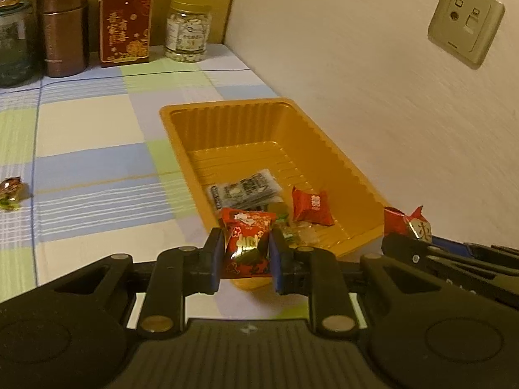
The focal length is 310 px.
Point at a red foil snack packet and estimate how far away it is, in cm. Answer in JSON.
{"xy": [246, 241], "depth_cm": 15.0}
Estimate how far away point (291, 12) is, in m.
0.553
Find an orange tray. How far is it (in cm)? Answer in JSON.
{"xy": [256, 113], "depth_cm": 46.9}
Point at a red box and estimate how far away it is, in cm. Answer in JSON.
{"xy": [125, 25], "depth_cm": 55.0}
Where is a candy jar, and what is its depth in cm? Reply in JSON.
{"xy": [189, 28], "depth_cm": 61.6}
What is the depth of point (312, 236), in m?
0.362
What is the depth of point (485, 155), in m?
0.293
